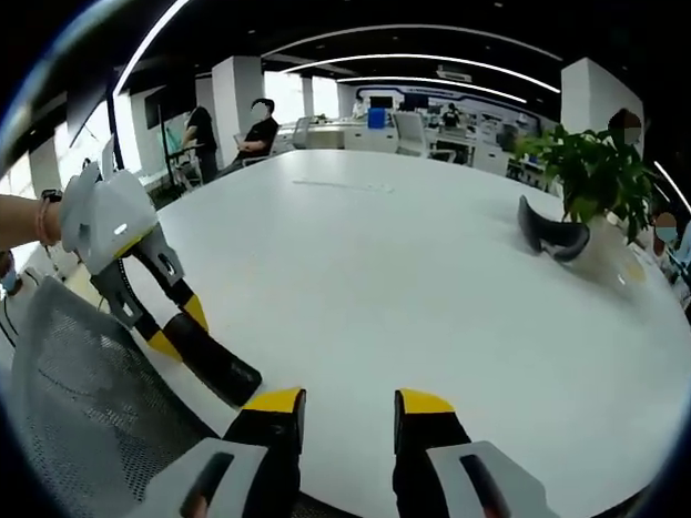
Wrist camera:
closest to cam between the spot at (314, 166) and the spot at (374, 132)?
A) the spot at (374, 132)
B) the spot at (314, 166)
B) the spot at (314, 166)

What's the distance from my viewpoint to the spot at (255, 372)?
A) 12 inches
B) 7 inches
B) 7 inches

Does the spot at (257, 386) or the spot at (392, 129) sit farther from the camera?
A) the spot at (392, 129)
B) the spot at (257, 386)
A) the spot at (392, 129)

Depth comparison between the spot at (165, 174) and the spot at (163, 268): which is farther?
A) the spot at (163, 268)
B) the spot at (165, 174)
B) the spot at (165, 174)

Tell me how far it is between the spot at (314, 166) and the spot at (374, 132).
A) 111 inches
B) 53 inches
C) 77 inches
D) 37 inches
C) 77 inches

